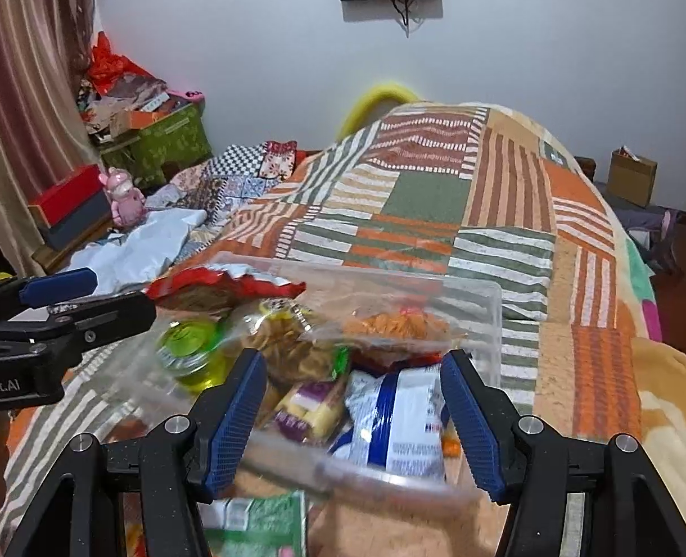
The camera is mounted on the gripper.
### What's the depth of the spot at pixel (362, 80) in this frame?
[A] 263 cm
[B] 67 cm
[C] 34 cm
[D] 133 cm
D

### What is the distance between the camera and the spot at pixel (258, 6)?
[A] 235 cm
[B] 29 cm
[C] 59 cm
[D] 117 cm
D

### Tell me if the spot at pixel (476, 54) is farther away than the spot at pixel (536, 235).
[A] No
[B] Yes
B

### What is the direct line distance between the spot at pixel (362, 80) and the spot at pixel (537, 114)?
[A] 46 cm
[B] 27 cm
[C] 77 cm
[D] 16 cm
C

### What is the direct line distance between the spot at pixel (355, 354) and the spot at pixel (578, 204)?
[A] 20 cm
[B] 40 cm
B

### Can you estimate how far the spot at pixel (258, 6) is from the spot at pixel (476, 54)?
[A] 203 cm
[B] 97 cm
B

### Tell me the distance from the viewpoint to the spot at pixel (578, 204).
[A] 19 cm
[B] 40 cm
B

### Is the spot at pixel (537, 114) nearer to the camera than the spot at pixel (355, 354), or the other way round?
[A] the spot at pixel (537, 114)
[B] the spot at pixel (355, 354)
B

